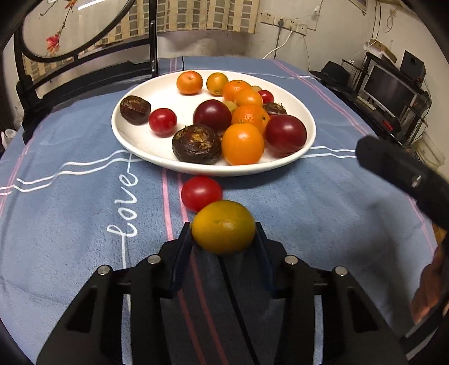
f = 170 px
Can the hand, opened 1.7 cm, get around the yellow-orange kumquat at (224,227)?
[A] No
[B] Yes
[A] No
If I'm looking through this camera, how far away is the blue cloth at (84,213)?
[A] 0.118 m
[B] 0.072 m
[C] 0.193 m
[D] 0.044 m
[A] 0.118 m
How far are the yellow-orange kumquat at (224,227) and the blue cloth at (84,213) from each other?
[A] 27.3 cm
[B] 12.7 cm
[B] 12.7 cm
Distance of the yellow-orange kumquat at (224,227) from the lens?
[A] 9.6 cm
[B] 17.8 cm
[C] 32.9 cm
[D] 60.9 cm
[A] 9.6 cm
